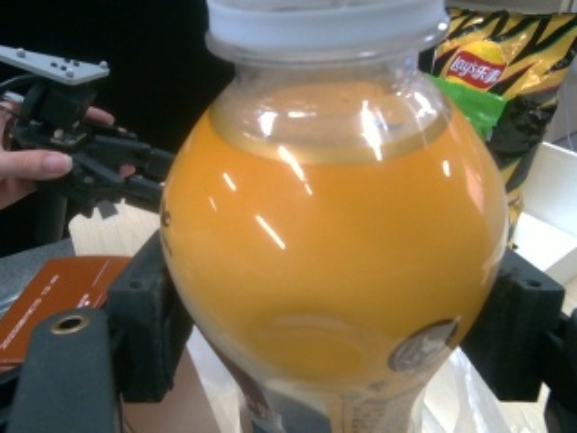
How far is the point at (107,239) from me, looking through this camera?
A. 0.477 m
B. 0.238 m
A
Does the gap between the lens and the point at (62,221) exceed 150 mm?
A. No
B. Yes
B
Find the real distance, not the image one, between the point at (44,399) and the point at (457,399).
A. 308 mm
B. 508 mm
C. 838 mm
A
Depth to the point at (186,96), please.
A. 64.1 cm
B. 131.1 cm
B
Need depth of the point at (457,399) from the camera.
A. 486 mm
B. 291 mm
B
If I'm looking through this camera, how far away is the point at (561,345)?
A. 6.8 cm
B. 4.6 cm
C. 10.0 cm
A
